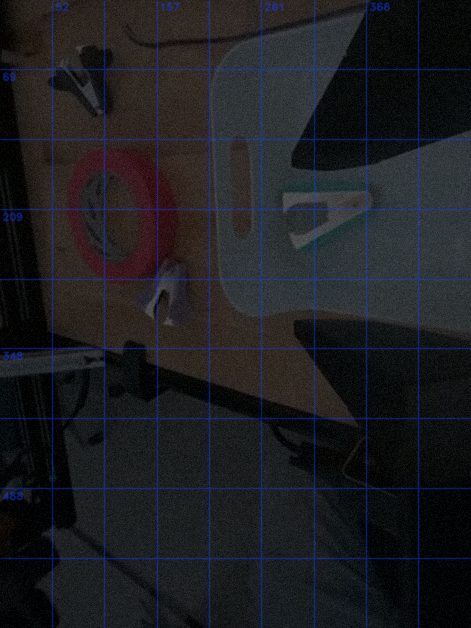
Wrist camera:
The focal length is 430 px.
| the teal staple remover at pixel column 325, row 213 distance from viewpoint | 0.256 m |
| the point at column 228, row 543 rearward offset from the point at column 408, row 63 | 1.576 m |
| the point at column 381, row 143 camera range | 0.086 m |
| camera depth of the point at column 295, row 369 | 0.324 m |
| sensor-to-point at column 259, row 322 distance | 0.332 m |
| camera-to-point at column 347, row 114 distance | 0.074 m |
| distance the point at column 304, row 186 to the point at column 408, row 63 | 0.206 m |
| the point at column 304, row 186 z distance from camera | 0.261 m |
